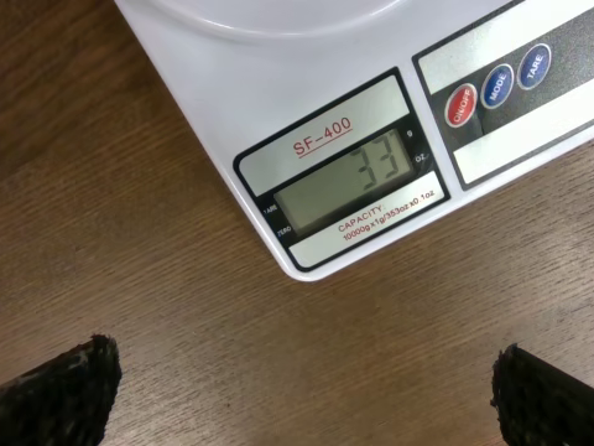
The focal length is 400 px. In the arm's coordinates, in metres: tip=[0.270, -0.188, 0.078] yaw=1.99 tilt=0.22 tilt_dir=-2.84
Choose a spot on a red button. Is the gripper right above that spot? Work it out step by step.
Red button: pixel (459, 107)
Where the gripper would land: (307, 263)
Offset right in the picture ≈ 0.055 m
Offset up in the picture ≈ 0.063 m
Picture right, in the arm's axes = (cos(yaw), sin(yaw)) = (cos(1.99), sin(1.99)) = (-0.407, 0.913)
Picture up, in the arm's axes = (-sin(yaw), cos(yaw)) = (-0.913, -0.407)
Move = offset right × picture right + offset up × picture up = 0.055 × (-0.407, 0.913) + 0.063 × (-0.913, -0.407) = (-0.080, 0.025) m
Target = tip + move = (0.270, -0.188) + (-0.080, 0.025) = (0.190, -0.163) m
Length of the move = √((-0.080)² + 0.025²) = 0.084 m
Lined up (within 0.02 m)? 0.084 ≥ 0.02, so no
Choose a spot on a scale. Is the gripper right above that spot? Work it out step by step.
Scale: pixel (371, 107)
Where the gripper would land: (307, 263)
Offset right in the picture ≈ 0.022 m
Offset up in the picture ≈ 0.062 m
Picture right, in the arm's axes = (cos(yaw), sin(yaw)) = (cos(1.99), sin(1.99)) = (-0.407, 0.913)
Picture up, in the arm's axes = (-sin(yaw), cos(yaw)) = (-0.913, -0.407)
Move = offset right × picture right + offset up × picture up = 0.022 × (-0.407, 0.913) + 0.062 × (-0.913, -0.407) = (-0.066, -0.005) m
Target = tip + move = (0.270, -0.188) + (-0.066, -0.005) = (0.204, -0.193) m
Length of the move = √((-0.066)² + (-0.005)²) = 0.066 m
Lined up (within 0.02 m)? 0.066 ≥ 0.02, so no
